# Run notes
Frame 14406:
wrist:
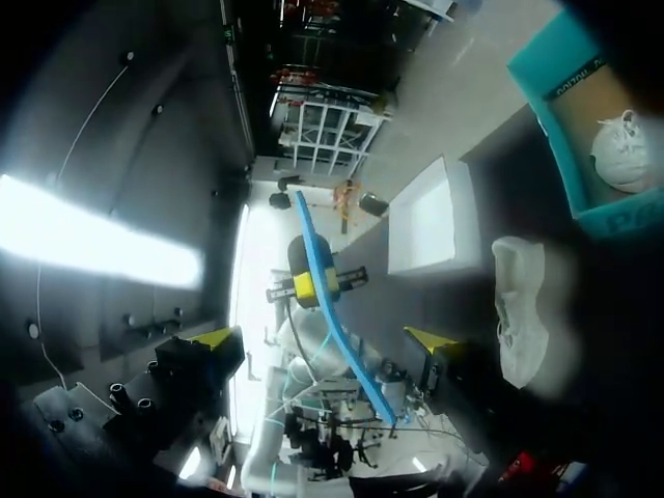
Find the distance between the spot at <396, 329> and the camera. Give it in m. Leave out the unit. 0.85
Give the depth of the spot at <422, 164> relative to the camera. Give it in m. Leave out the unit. 2.12
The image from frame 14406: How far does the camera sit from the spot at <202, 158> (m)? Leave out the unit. 3.36
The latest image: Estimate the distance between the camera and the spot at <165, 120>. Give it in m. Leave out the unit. 1.99
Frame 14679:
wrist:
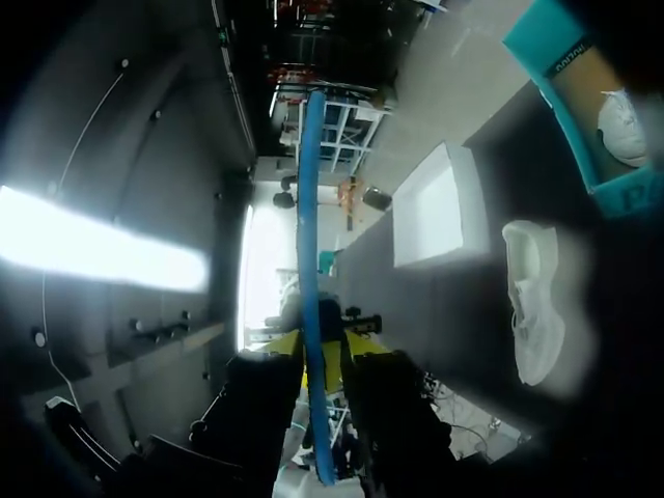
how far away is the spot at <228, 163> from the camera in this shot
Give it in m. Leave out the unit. 4.36
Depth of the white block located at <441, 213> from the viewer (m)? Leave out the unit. 0.62
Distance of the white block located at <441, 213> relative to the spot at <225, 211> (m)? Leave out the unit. 5.09
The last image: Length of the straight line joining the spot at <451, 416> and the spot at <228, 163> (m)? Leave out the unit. 5.62
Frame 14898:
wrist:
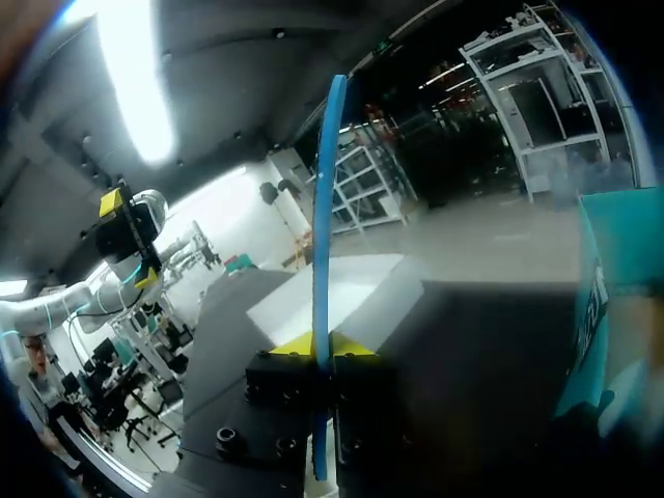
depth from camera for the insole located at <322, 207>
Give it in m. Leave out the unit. 0.09
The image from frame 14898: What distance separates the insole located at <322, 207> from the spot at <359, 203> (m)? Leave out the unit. 4.53
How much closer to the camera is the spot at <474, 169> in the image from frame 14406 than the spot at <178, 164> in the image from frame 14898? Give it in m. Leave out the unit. 3.19
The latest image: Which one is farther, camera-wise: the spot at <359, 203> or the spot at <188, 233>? spot at <359, 203>
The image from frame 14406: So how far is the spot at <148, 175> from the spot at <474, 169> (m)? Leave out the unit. 3.32
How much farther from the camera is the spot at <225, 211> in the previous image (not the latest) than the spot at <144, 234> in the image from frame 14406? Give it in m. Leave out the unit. 2.59
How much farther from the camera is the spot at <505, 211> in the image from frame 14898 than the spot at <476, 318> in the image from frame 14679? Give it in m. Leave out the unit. 1.43
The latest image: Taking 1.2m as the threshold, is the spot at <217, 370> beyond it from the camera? No.
